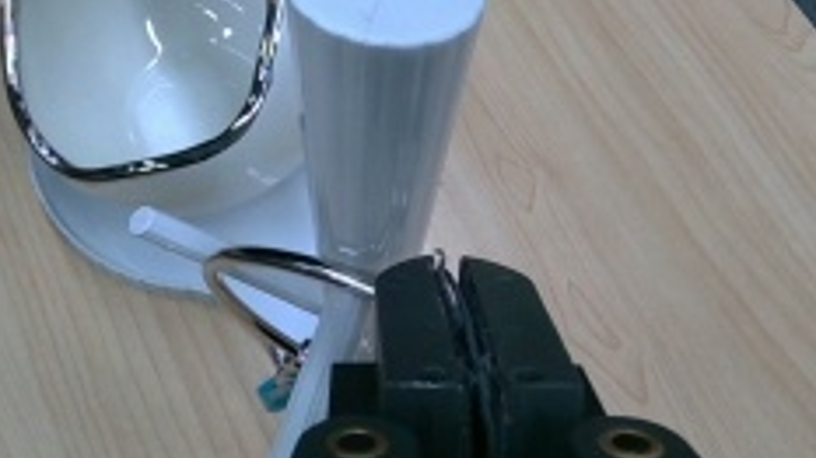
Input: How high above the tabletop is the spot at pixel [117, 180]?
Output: 8.0 centimeters
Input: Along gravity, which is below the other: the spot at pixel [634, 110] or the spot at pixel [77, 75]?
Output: the spot at pixel [634, 110]
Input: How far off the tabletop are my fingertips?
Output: 21.4 centimeters
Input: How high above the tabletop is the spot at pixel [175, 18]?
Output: 4.5 centimeters
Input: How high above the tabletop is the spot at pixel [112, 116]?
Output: 3.1 centimeters
